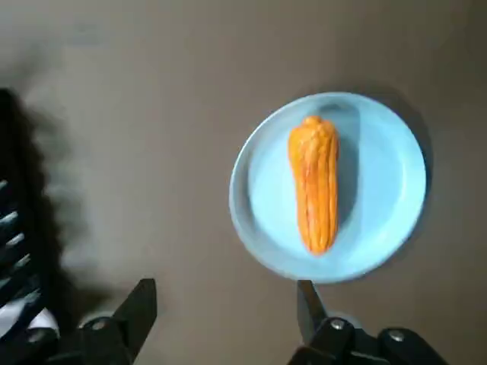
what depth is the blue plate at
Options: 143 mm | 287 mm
287 mm
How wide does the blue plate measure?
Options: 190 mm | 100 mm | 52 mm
190 mm
